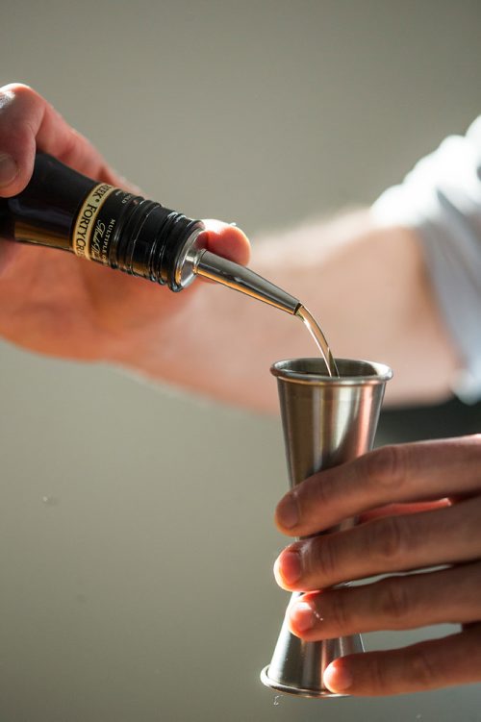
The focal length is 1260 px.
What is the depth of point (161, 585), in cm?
63.0
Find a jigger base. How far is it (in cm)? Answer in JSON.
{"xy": [293, 688], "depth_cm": 45.1}
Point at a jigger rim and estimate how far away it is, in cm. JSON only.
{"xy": [322, 375], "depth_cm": 44.3}
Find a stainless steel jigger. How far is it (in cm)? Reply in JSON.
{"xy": [310, 450], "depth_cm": 43.7}
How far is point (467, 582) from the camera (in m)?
0.437
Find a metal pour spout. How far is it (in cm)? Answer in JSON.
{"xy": [242, 281], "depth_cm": 43.9}
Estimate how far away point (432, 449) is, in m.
0.443
